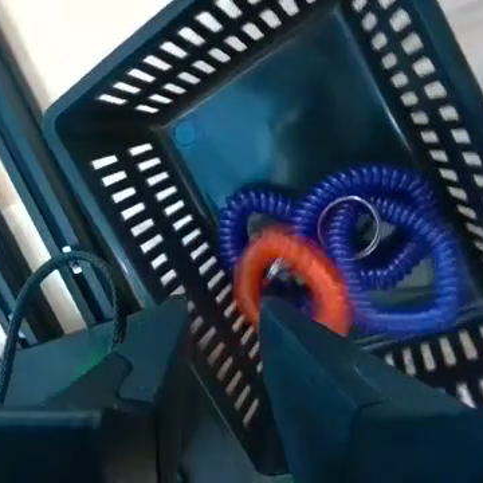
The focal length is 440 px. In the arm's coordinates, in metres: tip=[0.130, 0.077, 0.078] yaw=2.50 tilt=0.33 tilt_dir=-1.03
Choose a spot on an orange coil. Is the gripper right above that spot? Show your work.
Orange coil: pixel (277, 246)
Going straight down, the gripper lands at: (255, 261)
Gap right in the picture ≈ 0.007 m
Gap up in the picture ≈ 0.007 m
Picture right, in the arm's axes = (cos(yaw), sin(yaw)) = (cos(2.50), sin(2.50)) = (-0.801, 0.598)
Picture up, in the arm's axes = (-sin(yaw), cos(yaw)) = (-0.598, -0.801)
Move = gap right · picture right + gap up · picture up = 0.007 · (-0.801, 0.598) + 0.007 · (-0.598, -0.801) = (-0.010, -0.001) m
Target = tip + move = (0.130, 0.077) + (-0.010, -0.001) = (0.120, 0.076) m
Distance to move = √((-0.010)² + (-0.001)²) = 0.010 m
Lined up (within 0.02 m)? 0.010 < 0.02, so yes
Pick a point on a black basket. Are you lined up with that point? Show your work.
Black basket: pixel (274, 91)
Going straight down, the gripper lands at: (255, 261)
Gap right in the picture ≈ 0.003 m
Gap up in the picture ≈ 0.063 m
Picture right, in the arm's axes = (cos(yaw), sin(yaw)) = (cos(2.50), sin(2.50)) = (-0.801, 0.598)
Picture up, in the arm's axes = (-sin(yaw), cos(yaw)) = (-0.598, -0.801)
Move = gap right · picture right + gap up · picture up = 0.003 · (-0.801, 0.598) + 0.063 · (-0.598, -0.801) = (-0.040, -0.049) m
Target = tip + move = (0.130, 0.077) + (-0.040, -0.049) = (0.090, 0.028) m
Distance to move = √((-0.040)² + (-0.049)²) = 0.063 m
Lined up (within 0.02 m)? 0.063 ≥ 0.02, so no
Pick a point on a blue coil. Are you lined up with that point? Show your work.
Blue coil: pixel (425, 319)
Going straight down, the gripper lands at: (255, 261)
Gap right in the picture ≈ 0.058 m
Gap up in the picture ≈ -0.014 m
Picture right, in the arm's axes = (cos(yaw), sin(yaw)) = (cos(2.50), sin(2.50)) = (-0.801, 0.598)
Picture up, in the arm's axes = (-sin(yaw), cos(yaw)) = (-0.598, -0.801)
Move = gap right · picture right + gap up · picture up = 0.058 · (-0.801, 0.598) + (-0.014) · (-0.598, -0.801) = (-0.038, 0.046) m
Target = tip + move = (0.130, 0.077) + (-0.038, 0.046) = (0.092, 0.123) m
Distance to move = √((-0.038)² + 0.046²) = 0.060 m
Lined up (within 0.02 m)? 0.060 ≥ 0.02, so no
